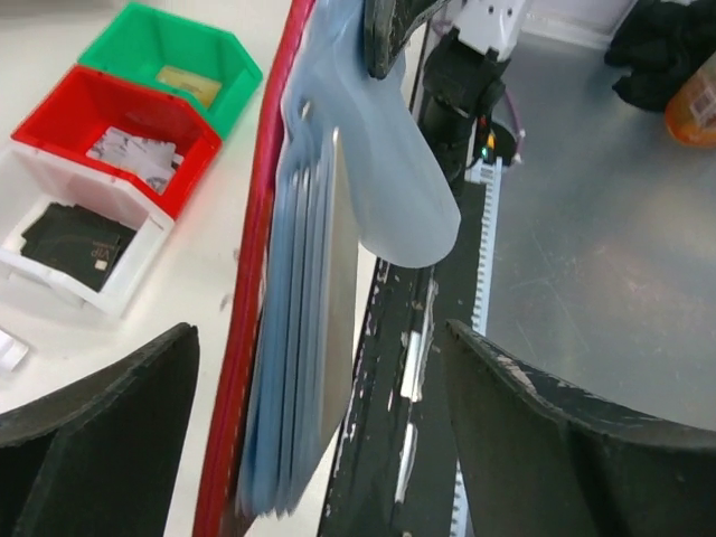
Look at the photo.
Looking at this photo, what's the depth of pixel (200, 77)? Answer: 0.636 m
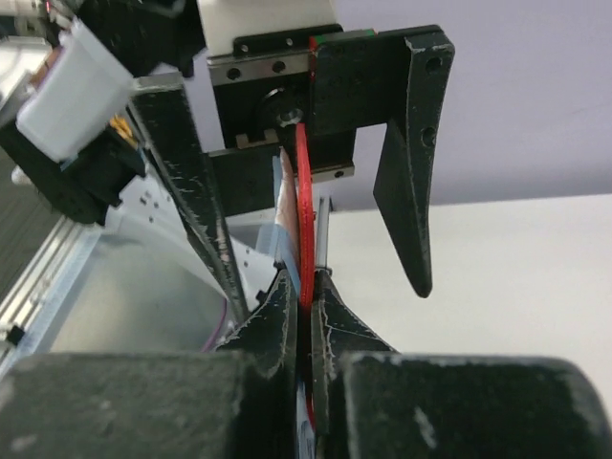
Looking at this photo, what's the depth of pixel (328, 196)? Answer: 0.802 m
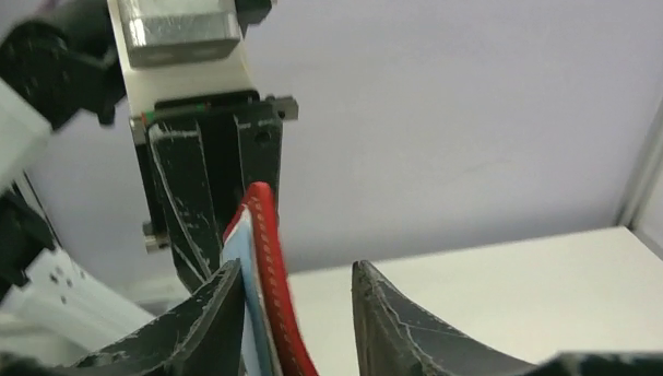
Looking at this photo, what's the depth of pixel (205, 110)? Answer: 0.212 m
